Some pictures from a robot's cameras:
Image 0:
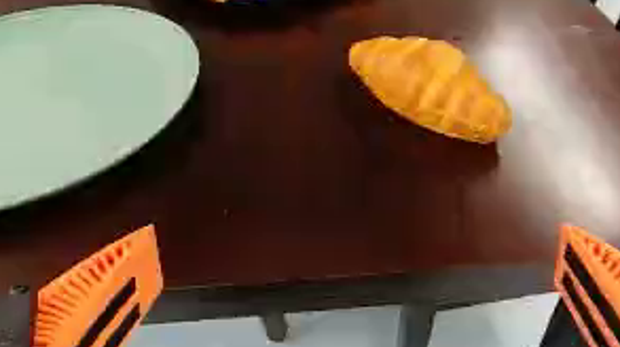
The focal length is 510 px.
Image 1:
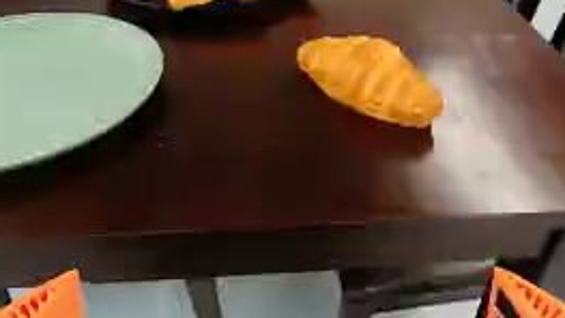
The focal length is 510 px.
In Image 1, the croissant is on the right.
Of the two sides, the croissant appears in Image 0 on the right.
